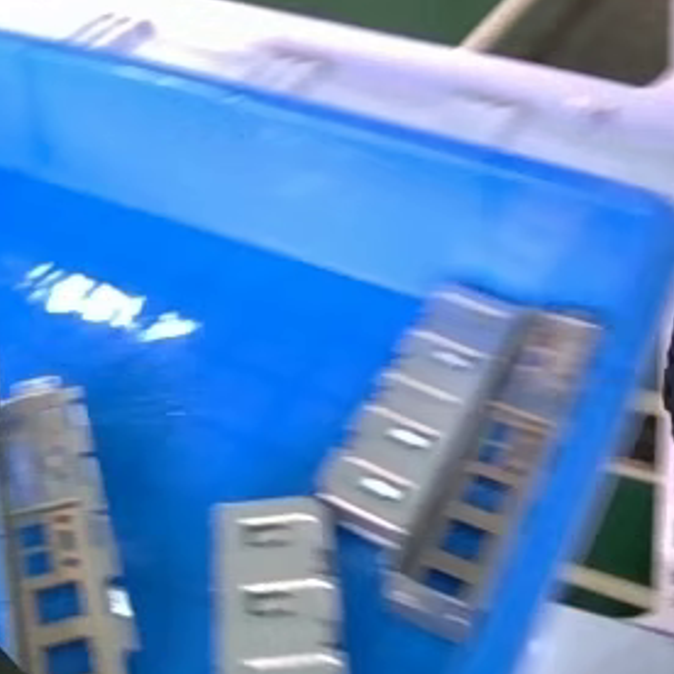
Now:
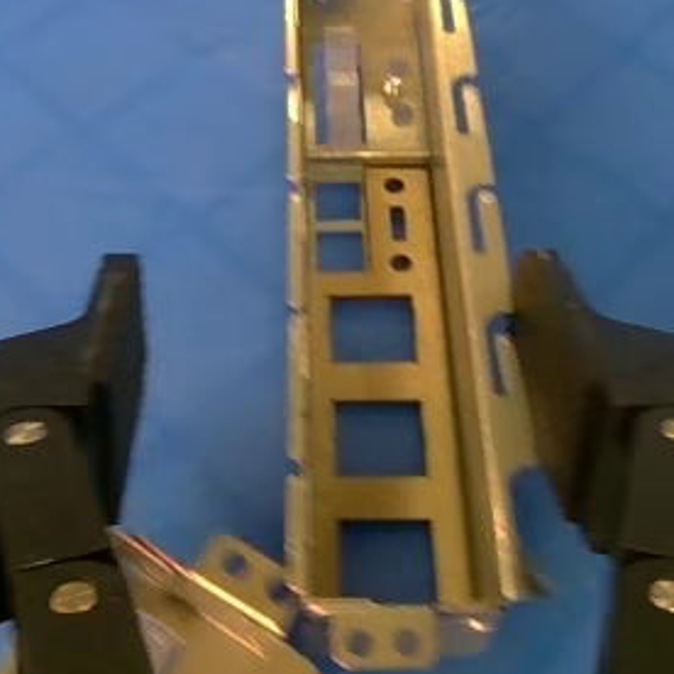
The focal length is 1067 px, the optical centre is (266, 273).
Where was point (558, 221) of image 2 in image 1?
[145, 521]
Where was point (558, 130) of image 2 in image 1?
[141, 468]
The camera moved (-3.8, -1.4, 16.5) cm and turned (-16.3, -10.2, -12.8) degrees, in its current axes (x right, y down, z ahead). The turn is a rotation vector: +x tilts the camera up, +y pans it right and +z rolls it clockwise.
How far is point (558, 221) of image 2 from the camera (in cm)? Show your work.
In image 1: (145, 521)
Lens distortion: small
With the camera's turn undone = (145, 521) rotated by (16.3, 10.2, 12.8) degrees = (319, 203)
Shift in x = 319 − 558 = -239 px
Pixels from centre = 319 − 266 = 53 px
Depth = (focal length × move right − pixels from centre × move ahead) ÷ shift = (1067 × (-3.8) − 53 × 16.5) ÷ (-239) = (-4054.6 − 874.5) ÷ (-239) = -4929.1 ÷ (-239) = 20.6 cm
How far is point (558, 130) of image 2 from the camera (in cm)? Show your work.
In image 1: (141, 468)
Lens distortion: small
With the camera's turn undone = (141, 468) rotated by (16.3, 10.2, 12.8) degrees = (326, 152)
Shift in x = 326 − 558 = -232 px
Pixels from centre = 326 − 266 = 60 px
Depth = (focal length × move right − pixels from centre × move ahead) ÷ shift = (1067 × (-3.8) − 60 × 16.5) ÷ (-232) = (-4054.6 − 990) ÷ (-232) = -5044.6 ÷ (-232) = 21.7 cm
